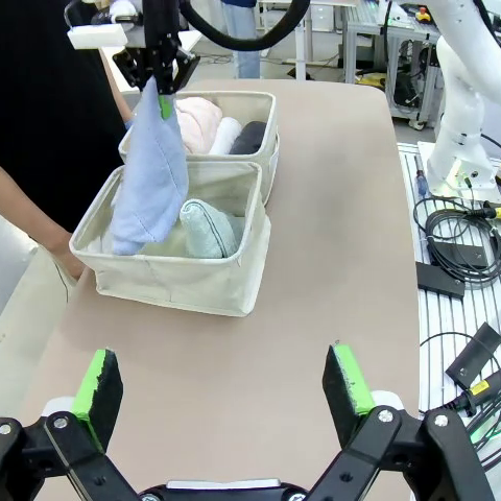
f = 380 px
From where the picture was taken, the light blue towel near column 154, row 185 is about 19.9 inches away.
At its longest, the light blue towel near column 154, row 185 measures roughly 8.7 inches.
